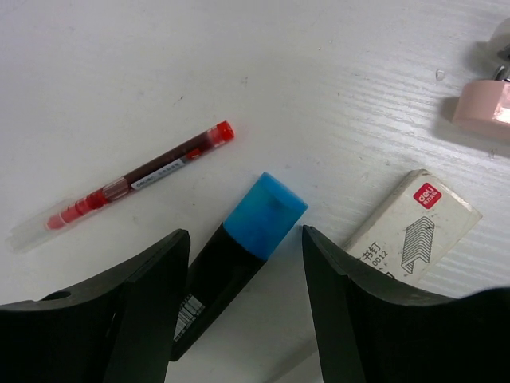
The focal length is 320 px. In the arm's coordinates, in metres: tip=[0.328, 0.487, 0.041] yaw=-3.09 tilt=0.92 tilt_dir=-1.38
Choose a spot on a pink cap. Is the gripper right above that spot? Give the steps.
Pink cap: pixel (482, 112)
Where the gripper would land: (245, 234)
Error right in the picture ≈ 0.097 m
Error up in the picture ≈ 0.047 m
Picture right, in the arm's axes = (cos(yaw), sin(yaw)) = (cos(-3.09), sin(-3.09)) = (-0.999, -0.052)
Picture up, in the arm's axes = (-sin(yaw), cos(yaw)) = (0.052, -0.999)
Move = error right * picture right + error up * picture up = 0.097 * (-0.999, -0.052) + 0.047 * (0.052, -0.999) = (-0.094, -0.052) m
Target = tip + move = (0.328, 0.487) + (-0.094, -0.052) = (0.234, 0.435) m
Distance to move = sqrt((-0.094)^2 + (-0.052)^2) = 0.107 m
Lined up (within 0.02 m)? 0.107 >= 0.02, so no
